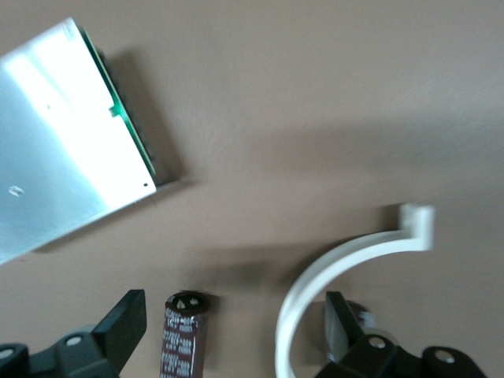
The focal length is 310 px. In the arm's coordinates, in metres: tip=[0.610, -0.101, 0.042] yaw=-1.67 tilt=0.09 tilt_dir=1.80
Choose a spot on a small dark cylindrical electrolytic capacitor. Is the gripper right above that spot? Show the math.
Small dark cylindrical electrolytic capacitor: pixel (186, 315)
Going straight down, the gripper lands at: (245, 272)
Error right in the image ≈ -0.035 m
Error up in the image ≈ -0.019 m
Image right, in the arm's axes = (cos(yaw), sin(yaw)) = (cos(-1.67), sin(-1.67)) = (-0.099, -0.995)
Image up, in the arm's axes = (-sin(yaw), cos(yaw)) = (0.995, -0.099)
Move = error right · image right + error up · image up = -0.035 · (-0.099, -0.995) + (-0.019) · (0.995, -0.099) = (-0.015, 0.037) m
Target = tip + move = (0.610, -0.101) + (-0.015, 0.037) = (0.595, -0.064) m
Length of the move = √((-0.015)² + 0.037²) = 0.040 m
Lined up (within 0.02 m)? 0.040 ≥ 0.02, so no
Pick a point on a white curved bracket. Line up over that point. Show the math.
White curved bracket: pixel (413, 235)
Going straight down, the gripper lands at: (245, 272)
Error right in the image ≈ 0.103 m
Error up in the image ≈ 0.032 m
Image right, in the arm's axes = (cos(yaw), sin(yaw)) = (cos(-1.67), sin(-1.67)) = (-0.099, -0.995)
Image up, in the arm's axes = (-sin(yaw), cos(yaw)) = (0.995, -0.099)
Move = error right · image right + error up · image up = 0.103 · (-0.099, -0.995) + 0.032 · (0.995, -0.099) = (0.022, -0.106) m
Target = tip + move = (0.610, -0.101) + (0.022, -0.106) = (0.632, -0.207) m
Length of the move = √(0.022² + (-0.106)²) = 0.108 m
Lined up to begin with (within 0.02 m)? 0.108 ≥ 0.02, so no
